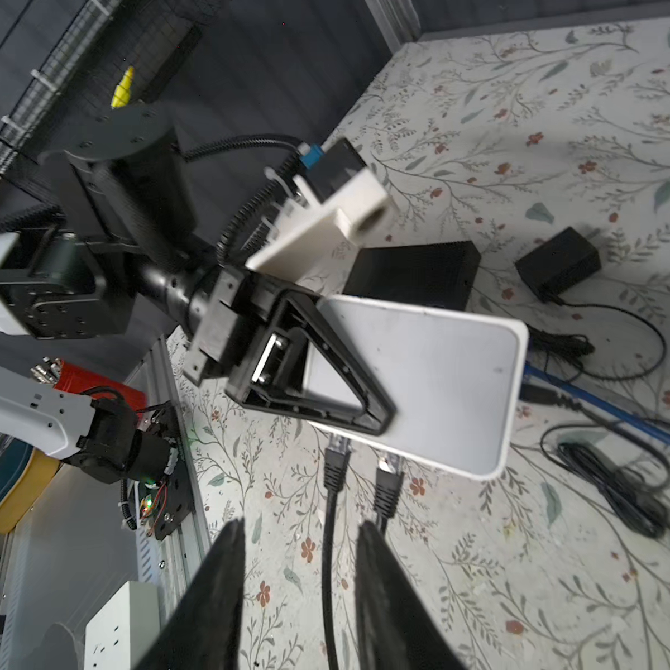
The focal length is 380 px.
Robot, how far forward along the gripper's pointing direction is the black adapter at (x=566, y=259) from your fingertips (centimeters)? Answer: Looks like 22.7 centimeters.
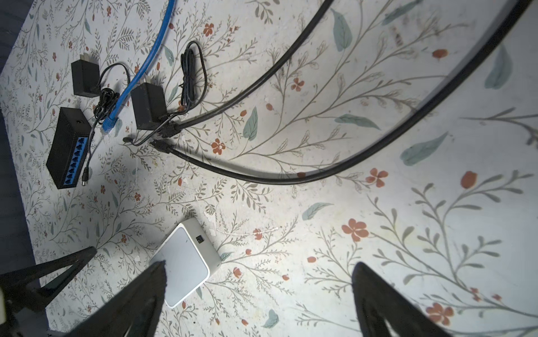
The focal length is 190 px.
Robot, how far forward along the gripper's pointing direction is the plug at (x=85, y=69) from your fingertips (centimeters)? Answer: Looks like 28.0 centimeters.
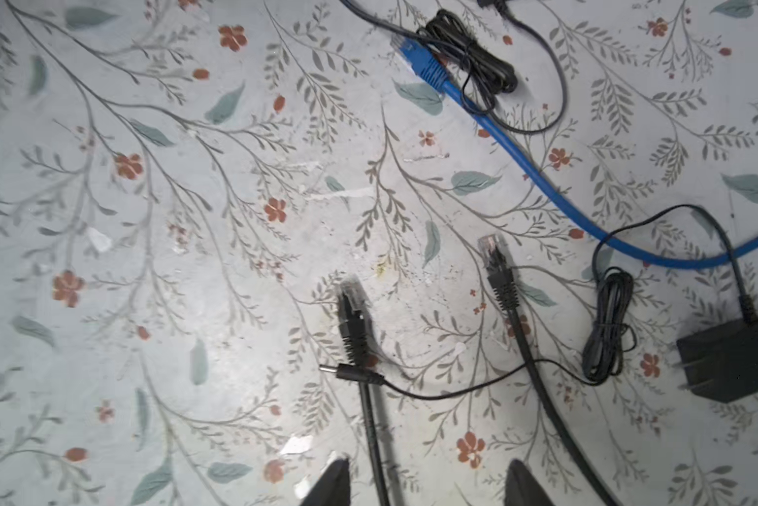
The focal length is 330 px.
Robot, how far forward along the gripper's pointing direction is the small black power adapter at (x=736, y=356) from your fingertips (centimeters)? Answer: Looks like 9.2 centimeters.
